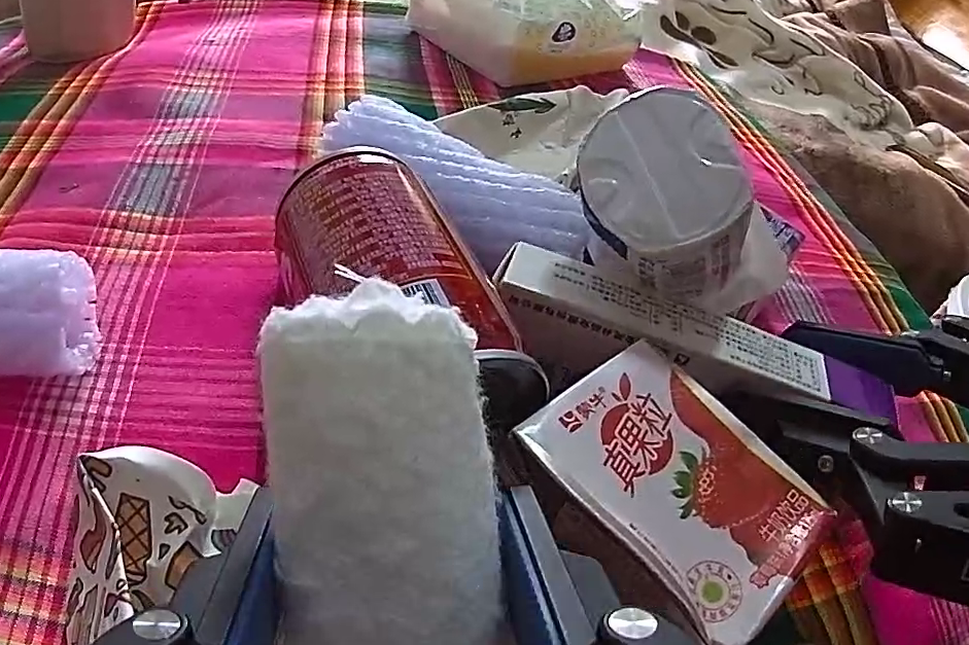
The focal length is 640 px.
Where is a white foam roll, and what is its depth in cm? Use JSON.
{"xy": [385, 504], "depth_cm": 9.6}
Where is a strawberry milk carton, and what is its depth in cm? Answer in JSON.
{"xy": [684, 494], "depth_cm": 12.8}
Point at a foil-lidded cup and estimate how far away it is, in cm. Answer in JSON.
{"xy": [668, 206], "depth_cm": 14.6}
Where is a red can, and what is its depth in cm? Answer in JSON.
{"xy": [375, 237], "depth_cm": 15.4}
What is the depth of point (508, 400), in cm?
13.7
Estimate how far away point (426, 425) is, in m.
0.099
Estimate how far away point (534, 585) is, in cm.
8.6
